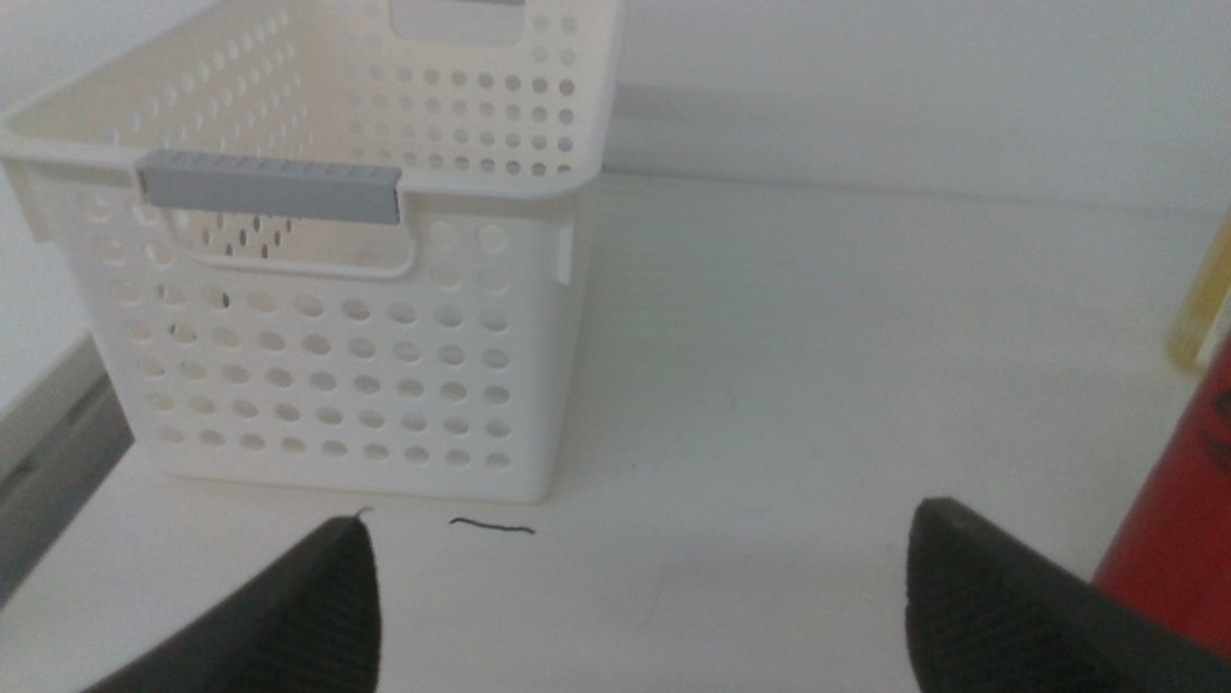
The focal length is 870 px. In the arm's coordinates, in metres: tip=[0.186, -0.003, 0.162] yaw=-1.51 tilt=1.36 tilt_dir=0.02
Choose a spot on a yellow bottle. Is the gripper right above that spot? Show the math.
Yellow bottle: pixel (1203, 324)
Going straight down, the gripper lands: below the image
Error right in the image ~ 0.312 m
Error up in the image ~ 0.284 m
Image right, in the arm's axes = (cos(yaw), sin(yaw)) = (cos(-1.51), sin(-1.51)) = (0.061, -0.998)
Image up, in the arm's axes = (-sin(yaw), cos(yaw)) = (0.998, 0.061)
Move = error right * image right + error up * image up = 0.312 * (0.061, -0.998) + 0.284 * (0.998, 0.061) = (0.302, -0.294) m
Goal = tip + move = (0.186, -0.003) + (0.302, -0.294) = (0.488, -0.297) m
Distance to move = sqrt(0.302**2 + (-0.294)**2) = 0.421 m
Lined up (within 0.02 m)? 0.421 >= 0.02, so no
